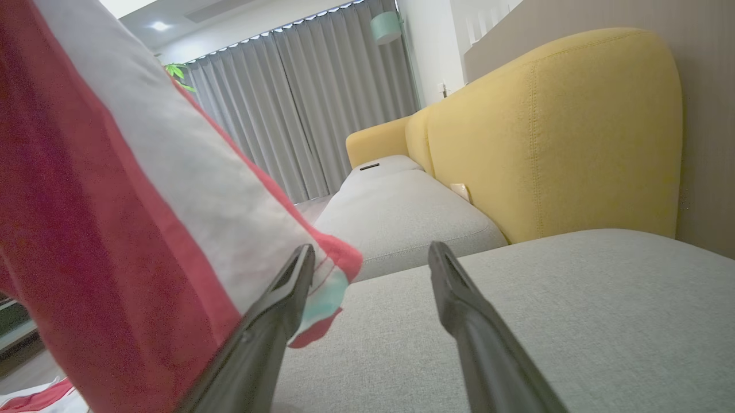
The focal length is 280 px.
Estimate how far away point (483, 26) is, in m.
1.532
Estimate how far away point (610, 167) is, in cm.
50.9
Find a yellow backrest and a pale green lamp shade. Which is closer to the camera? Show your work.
Yellow backrest: pixel (554, 135), depth ~ 50.3 cm
Pale green lamp shade: pixel (383, 24), depth ~ 279.6 cm
Depths: 50.3 < 279.6
Closer to the camera: yellow backrest
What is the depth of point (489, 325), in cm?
7.2
